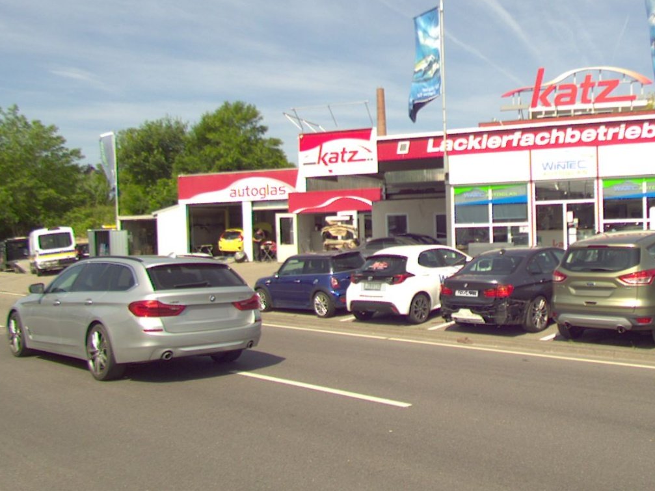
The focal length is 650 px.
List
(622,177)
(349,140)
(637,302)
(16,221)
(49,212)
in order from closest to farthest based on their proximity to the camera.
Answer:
(637,302) → (622,177) → (349,140) → (16,221) → (49,212)

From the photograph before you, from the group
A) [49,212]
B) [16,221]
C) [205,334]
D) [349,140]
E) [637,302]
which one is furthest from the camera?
[49,212]

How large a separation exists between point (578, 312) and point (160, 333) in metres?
5.89

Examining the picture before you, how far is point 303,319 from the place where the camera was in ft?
24.6

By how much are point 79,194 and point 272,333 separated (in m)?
56.3

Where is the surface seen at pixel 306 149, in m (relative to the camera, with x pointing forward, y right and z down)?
(23.38, -0.67, -3.30)

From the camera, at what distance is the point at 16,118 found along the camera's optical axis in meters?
57.0

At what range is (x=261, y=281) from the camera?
7.17 m

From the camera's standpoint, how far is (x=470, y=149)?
813 inches

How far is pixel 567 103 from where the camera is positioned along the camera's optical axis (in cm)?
2486

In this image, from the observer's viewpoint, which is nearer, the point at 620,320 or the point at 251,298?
the point at 251,298

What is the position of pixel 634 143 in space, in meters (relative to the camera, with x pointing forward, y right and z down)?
(18.43, 9.22, -2.99)

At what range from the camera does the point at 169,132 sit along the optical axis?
52.5m

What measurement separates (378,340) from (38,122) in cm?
5386

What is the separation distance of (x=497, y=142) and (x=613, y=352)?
12.8 m

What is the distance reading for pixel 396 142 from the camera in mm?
21833

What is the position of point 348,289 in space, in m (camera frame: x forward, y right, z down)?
(13.68, 0.47, 0.90)

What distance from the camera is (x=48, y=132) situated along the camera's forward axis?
57087mm

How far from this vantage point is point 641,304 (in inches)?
341

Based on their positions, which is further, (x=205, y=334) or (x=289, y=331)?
(x=289, y=331)

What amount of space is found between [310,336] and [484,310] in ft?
14.7

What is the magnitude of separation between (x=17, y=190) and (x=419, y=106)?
4563cm

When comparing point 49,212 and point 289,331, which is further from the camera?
point 49,212
